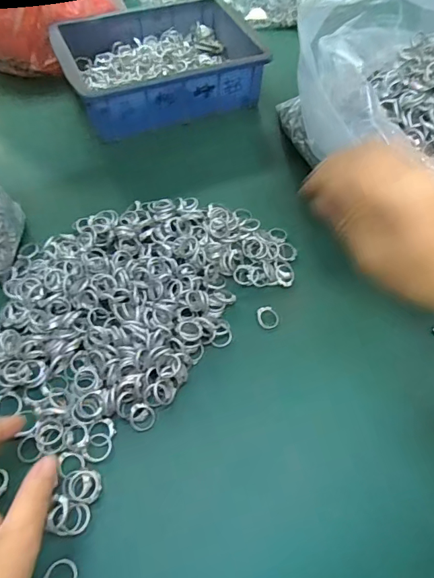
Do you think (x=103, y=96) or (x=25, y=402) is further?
(x=103, y=96)

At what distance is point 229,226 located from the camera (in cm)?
44.8

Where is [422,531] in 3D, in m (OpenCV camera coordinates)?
(0.154, 0.182, 0.317)

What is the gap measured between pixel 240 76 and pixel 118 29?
0.187 metres

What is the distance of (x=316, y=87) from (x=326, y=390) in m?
0.258

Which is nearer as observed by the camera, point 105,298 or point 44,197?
point 105,298

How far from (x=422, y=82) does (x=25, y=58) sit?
0.489m

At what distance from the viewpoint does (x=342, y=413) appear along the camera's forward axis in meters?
0.363

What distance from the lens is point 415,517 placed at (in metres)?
0.323

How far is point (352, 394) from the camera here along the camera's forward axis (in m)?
0.366

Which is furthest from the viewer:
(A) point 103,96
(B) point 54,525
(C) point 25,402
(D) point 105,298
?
(A) point 103,96

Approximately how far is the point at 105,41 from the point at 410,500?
635 millimetres

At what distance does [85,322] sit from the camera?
15.17 inches

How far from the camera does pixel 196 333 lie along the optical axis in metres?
0.375

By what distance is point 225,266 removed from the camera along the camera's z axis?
42.2 centimetres

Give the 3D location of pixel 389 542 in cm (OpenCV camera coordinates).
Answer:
(12.9, 19.0, 31.7)

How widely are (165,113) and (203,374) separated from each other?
1.117 ft

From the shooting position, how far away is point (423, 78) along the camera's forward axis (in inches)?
15.56

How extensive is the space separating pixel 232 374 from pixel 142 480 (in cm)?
11.1

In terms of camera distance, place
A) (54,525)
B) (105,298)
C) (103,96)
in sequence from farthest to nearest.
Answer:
1. (103,96)
2. (105,298)
3. (54,525)

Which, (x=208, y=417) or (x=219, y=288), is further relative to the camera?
(x=219, y=288)

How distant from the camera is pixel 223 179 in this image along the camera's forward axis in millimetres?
539

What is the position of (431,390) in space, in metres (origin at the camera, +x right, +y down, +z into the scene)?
(0.179, 0.085, 0.356)
